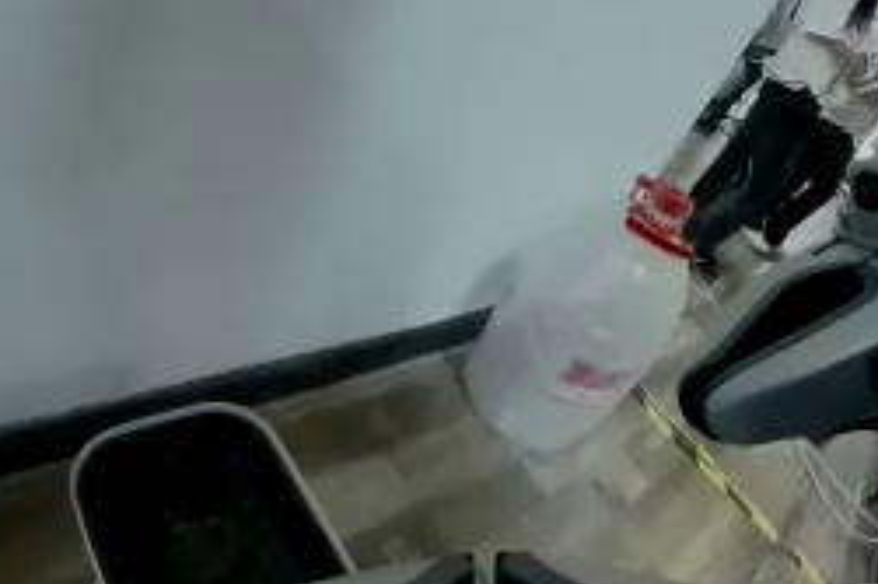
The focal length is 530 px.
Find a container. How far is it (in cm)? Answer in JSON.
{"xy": [592, 312], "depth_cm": 78.9}
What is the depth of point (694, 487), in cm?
109.5
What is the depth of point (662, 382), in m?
1.343
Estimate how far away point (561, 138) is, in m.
0.769
